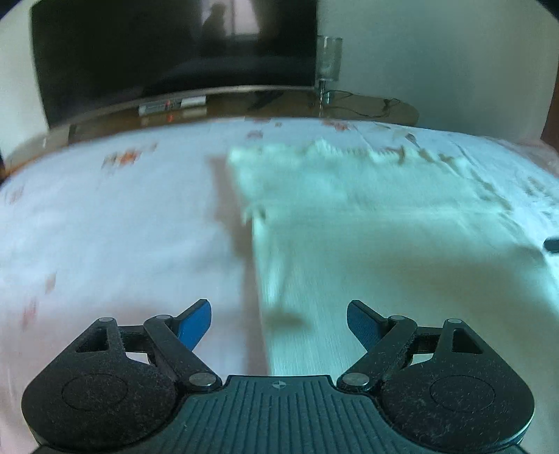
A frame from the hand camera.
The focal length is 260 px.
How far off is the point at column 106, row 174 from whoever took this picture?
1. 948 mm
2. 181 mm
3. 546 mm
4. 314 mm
4

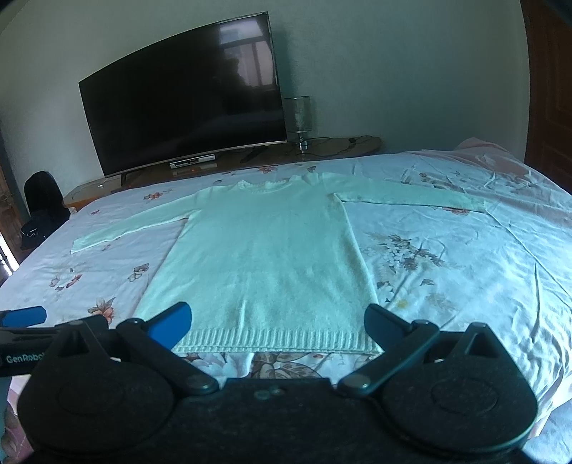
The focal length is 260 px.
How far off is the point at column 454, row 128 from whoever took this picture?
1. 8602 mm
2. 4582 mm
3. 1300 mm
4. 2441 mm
3

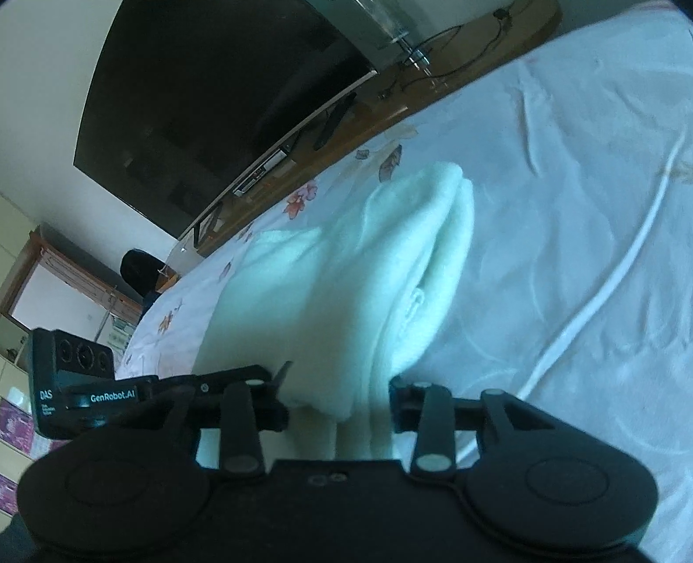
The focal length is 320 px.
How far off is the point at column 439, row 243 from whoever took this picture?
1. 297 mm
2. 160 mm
2

